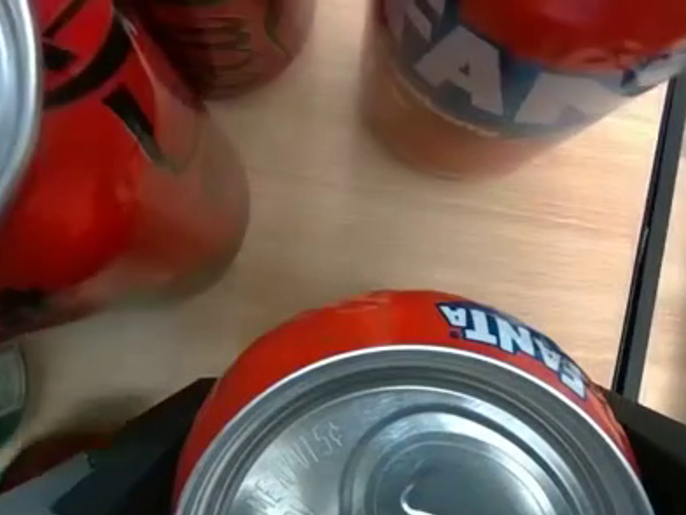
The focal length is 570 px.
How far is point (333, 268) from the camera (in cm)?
18.5
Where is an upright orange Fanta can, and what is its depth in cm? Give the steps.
Pixel: (413, 508)
Opposite edges: (179, 460), (632, 460)
Apparent span = 632 - 179 = 453 px
Physical span ≈ 5.6 cm
Distance from the camera = focal length · physical span / apparent span = 570 · 5.6 / 453 = 7.0 cm
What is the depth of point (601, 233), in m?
0.19
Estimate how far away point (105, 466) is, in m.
0.07
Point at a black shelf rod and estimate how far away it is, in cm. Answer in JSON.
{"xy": [657, 230], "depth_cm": 21.2}
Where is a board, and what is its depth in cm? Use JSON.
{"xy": [525, 228], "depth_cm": 18.8}
